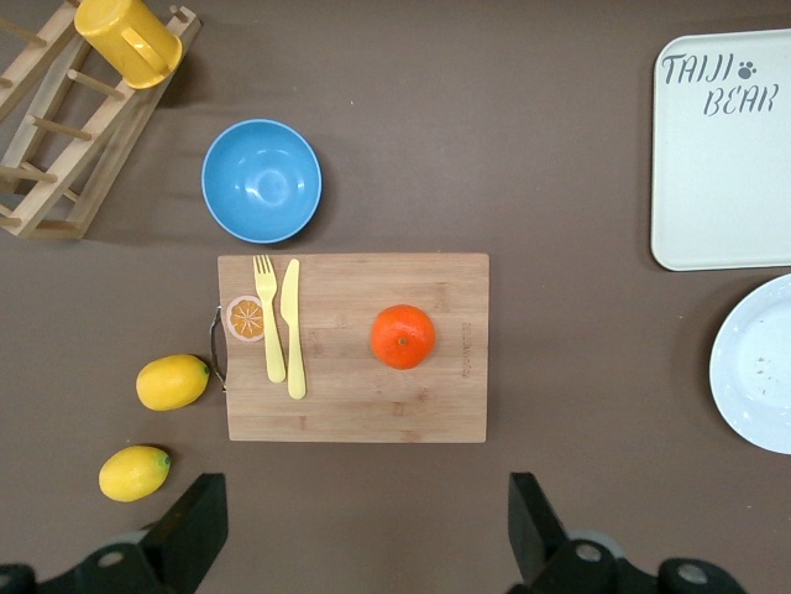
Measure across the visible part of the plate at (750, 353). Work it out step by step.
Real span: about 18.1 cm
Edges: (750, 295), (750, 441)
Span in pixels = 441 - 295 = 146 px
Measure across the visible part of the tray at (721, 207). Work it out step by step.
Real span: about 26.5 cm
Edges: (721, 35), (721, 267)
Span in pixels = 267 - 35 = 232 px
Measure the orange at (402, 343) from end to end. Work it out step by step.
Real span: about 7.3 cm
Edges: (402, 305), (402, 369)
Span in pixels = 369 - 305 = 64 px
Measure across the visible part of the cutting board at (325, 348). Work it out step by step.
Real span: about 32.3 cm
Edges: (226, 348), (487, 348)
Span in pixels = 487 - 226 = 261 px
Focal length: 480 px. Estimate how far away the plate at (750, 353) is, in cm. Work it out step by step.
Distance from the camera = focal length * real span / span in pixels = 480 * 18.1 / 146 = 59.5 cm
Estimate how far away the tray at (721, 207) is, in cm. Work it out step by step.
Distance from the camera = focal length * real span / span in pixels = 480 * 26.5 / 232 = 54.8 cm
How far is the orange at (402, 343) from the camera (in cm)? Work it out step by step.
Distance from the camera = focal length * real span / span in pixels = 480 * 7.3 / 64 = 54.8 cm
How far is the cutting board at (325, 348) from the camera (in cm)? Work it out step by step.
Distance from the camera = focal length * real span / span in pixels = 480 * 32.3 / 261 = 59.4 cm
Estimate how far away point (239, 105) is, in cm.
57.1
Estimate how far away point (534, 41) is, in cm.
55.1
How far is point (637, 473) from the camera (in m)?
0.614
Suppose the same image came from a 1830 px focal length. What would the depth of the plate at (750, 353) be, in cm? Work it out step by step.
Distance from the camera = focal length * real span / span in pixels = 1830 * 18.1 / 146 = 226.9 cm
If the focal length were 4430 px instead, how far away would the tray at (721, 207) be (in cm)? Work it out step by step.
Distance from the camera = focal length * real span / span in pixels = 4430 * 26.5 / 232 = 506.0 cm
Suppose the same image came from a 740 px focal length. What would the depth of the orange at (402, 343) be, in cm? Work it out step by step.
Distance from the camera = focal length * real span / span in pixels = 740 * 7.3 / 64 = 84.4 cm
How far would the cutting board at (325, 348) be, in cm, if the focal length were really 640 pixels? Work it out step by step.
Distance from the camera = focal length * real span / span in pixels = 640 * 32.3 / 261 = 79.2 cm
